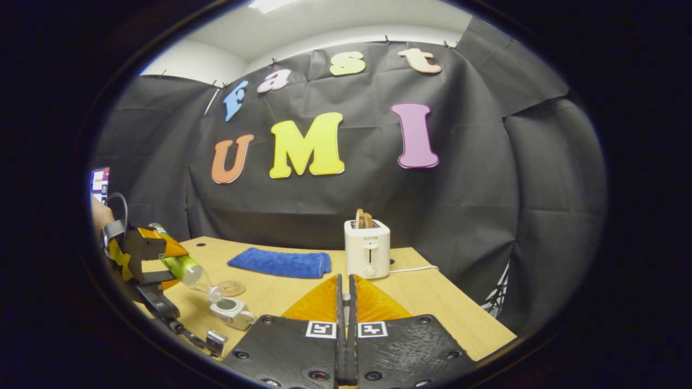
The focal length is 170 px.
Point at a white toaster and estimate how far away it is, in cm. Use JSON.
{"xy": [366, 239], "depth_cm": 41.0}
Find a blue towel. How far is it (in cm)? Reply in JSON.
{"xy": [294, 265], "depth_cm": 49.1}
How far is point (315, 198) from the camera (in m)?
0.66
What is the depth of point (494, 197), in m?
0.45
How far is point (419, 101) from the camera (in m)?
0.55
